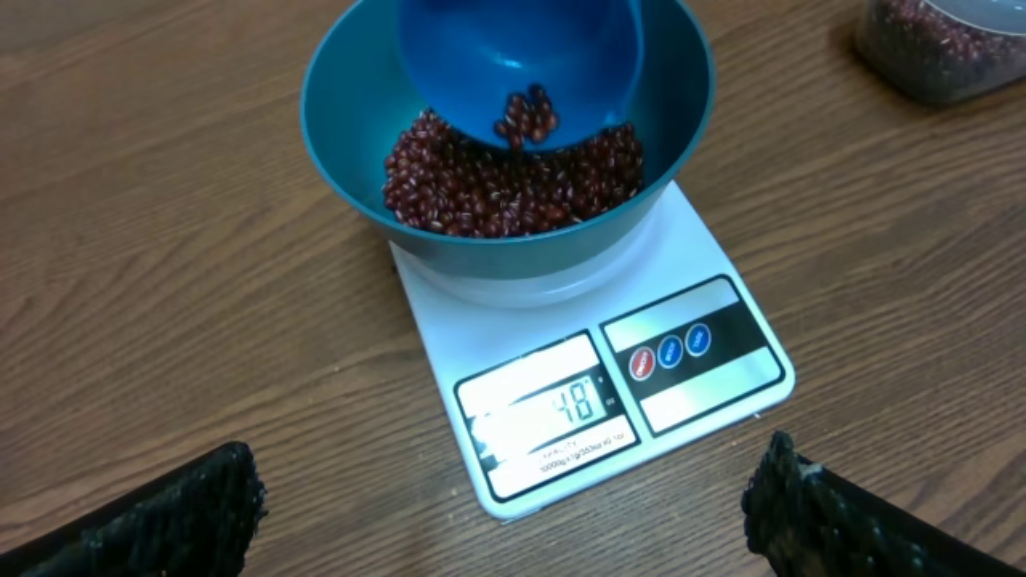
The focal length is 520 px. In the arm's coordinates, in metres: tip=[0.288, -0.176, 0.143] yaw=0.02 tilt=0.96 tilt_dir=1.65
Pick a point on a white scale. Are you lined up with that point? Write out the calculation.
White scale: pixel (603, 359)
Going straight down, the gripper lands at: (538, 531)
Error right in the image: about 0.030 m
Error up in the image: about 0.070 m
Image right, in the arm's axes = (cos(yaw), sin(yaw)) = (cos(0.02), sin(0.02)) = (1.000, 0.020)
Image up, in the arm's axes = (-sin(yaw), cos(yaw)) = (-0.020, 1.000)
Move = error right * image right + error up * image up = 0.030 * (1.000, 0.020) + 0.070 * (-0.020, 1.000) = (0.029, 0.071) m
Goal = tip + move = (0.288, -0.176) + (0.029, 0.071) = (0.317, -0.105) m
Length of the move = sqrt(0.029^2 + 0.071^2) = 0.077 m
Lined up (within 0.02 m)? 0.077 >= 0.02, so no
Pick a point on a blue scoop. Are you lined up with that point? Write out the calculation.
Blue scoop: pixel (483, 47)
Going straight down, the gripper lands at: (538, 531)
Error right in the image: about -0.018 m
Error up in the image: about 0.178 m
Image right, in the arm's axes = (cos(yaw), sin(yaw)) = (cos(0.02), sin(0.02)) = (1.000, 0.020)
Image up, in the arm's axes = (-sin(yaw), cos(yaw)) = (-0.020, 1.000)
Move = error right * image right + error up * image up = -0.018 * (1.000, 0.020) + 0.178 * (-0.020, 1.000) = (-0.022, 0.178) m
Goal = tip + move = (0.288, -0.176) + (-0.022, 0.178) = (0.266, 0.002) m
Length of the move = sqrt((-0.022)^2 + 0.178^2) = 0.179 m
Lined up (within 0.02 m)? 0.179 >= 0.02, so no
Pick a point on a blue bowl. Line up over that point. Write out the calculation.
Blue bowl: pixel (361, 104)
Going straight down, the gripper lands at: (538, 531)
Error right in the image: about -0.080 m
Error up in the image: about 0.181 m
Image right, in the arm's axes = (cos(yaw), sin(yaw)) = (cos(0.02), sin(0.02)) = (1.000, 0.020)
Image up, in the arm's axes = (-sin(yaw), cos(yaw)) = (-0.020, 1.000)
Move = error right * image right + error up * image up = -0.080 * (1.000, 0.020) + 0.181 * (-0.020, 1.000) = (-0.084, 0.179) m
Goal = tip + move = (0.288, -0.176) + (-0.084, 0.179) = (0.204, 0.003) m
Length of the move = sqrt((-0.084)^2 + 0.179^2) = 0.198 m
Lined up before the move (within 0.02 m)? 0.198 >= 0.02, so no
